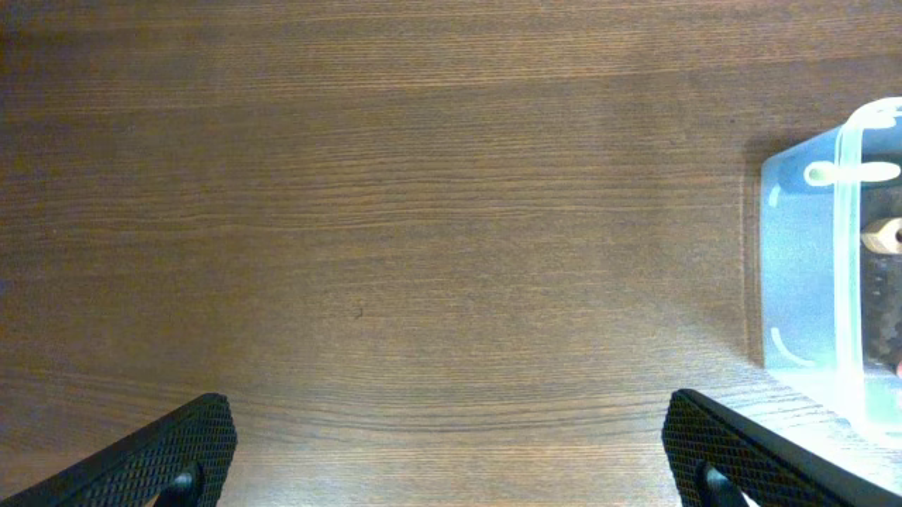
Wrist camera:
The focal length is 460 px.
**What direction, left or right, puts the gripper in line with the container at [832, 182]?**
right

**Please estimate how far the container lies ahead of the gripper tips along its pointing axis. Answer in cm. Just the number.**
17.2

